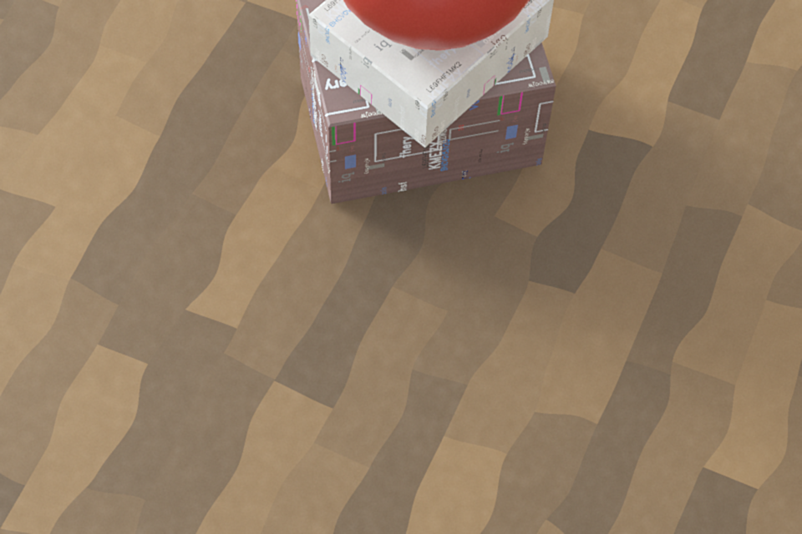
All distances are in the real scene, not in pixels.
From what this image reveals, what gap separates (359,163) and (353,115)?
0.102ft

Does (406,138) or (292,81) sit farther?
(292,81)

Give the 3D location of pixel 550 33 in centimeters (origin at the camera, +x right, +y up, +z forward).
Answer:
(6.3, 9.8, 70.9)

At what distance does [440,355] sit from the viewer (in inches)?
25.16

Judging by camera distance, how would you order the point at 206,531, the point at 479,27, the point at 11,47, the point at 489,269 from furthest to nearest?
the point at 11,47 → the point at 489,269 → the point at 206,531 → the point at 479,27

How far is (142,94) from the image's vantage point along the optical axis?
0.69 m

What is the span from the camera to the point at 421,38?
56.8cm

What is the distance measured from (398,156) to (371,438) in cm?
10.9

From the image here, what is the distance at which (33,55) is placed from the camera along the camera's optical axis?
0.70 meters

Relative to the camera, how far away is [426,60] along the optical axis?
1.963 ft

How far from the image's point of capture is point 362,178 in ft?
2.15

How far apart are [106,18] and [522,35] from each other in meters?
0.19

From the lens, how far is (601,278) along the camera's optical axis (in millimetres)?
656

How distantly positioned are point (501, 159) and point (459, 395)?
0.10 m

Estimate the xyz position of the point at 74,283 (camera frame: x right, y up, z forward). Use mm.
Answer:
(-126, -6, 650)

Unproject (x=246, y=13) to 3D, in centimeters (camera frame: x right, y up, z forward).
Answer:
(-6.5, 10.7, 71.1)

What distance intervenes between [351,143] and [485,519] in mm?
148

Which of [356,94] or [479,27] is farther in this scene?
[356,94]

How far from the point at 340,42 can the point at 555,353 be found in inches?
5.67

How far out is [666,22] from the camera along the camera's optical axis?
71.3 centimetres

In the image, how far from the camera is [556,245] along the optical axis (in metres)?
0.66

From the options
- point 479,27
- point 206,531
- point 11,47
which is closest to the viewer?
point 479,27
